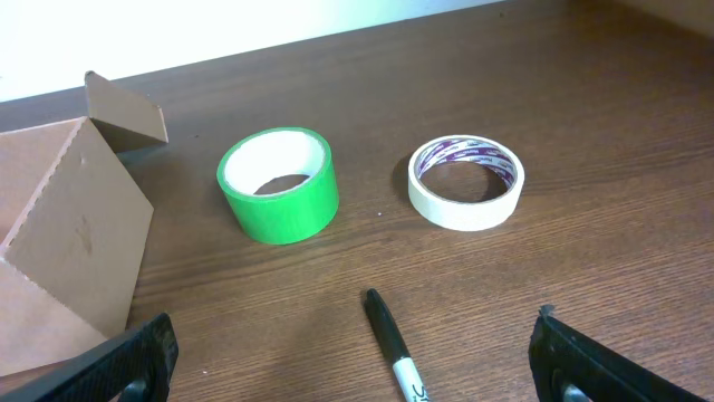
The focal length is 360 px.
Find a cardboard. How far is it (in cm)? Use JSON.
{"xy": [75, 207], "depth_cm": 23.2}
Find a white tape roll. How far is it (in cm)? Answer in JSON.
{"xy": [466, 217], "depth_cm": 27.0}
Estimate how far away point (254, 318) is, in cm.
24.4
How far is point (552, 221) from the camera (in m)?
0.276
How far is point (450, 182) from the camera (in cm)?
31.7
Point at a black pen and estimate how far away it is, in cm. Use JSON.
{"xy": [387, 335], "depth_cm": 21.6}
